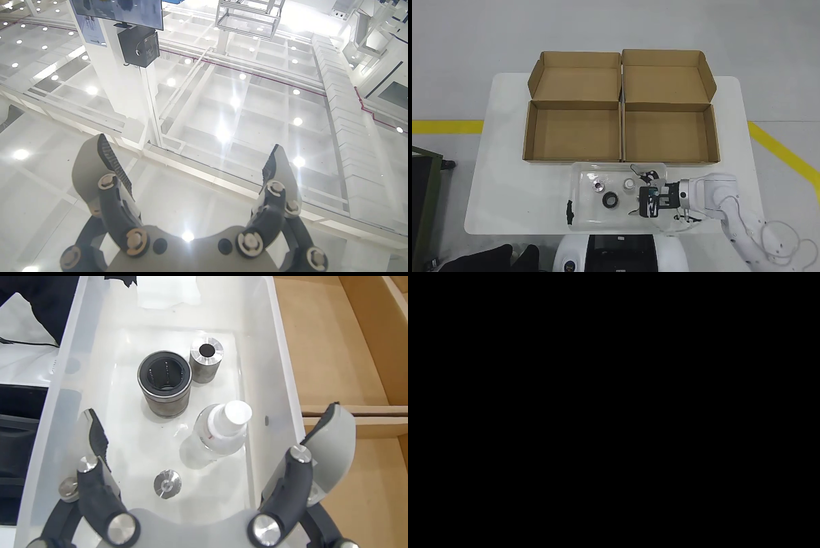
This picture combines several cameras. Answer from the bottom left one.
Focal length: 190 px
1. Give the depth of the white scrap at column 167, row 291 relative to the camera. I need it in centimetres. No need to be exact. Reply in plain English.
Close to 22 cm.
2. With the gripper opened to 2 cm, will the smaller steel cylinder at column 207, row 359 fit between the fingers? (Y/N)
N
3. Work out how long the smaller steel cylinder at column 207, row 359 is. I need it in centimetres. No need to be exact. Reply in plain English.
I'd guess 6 cm.
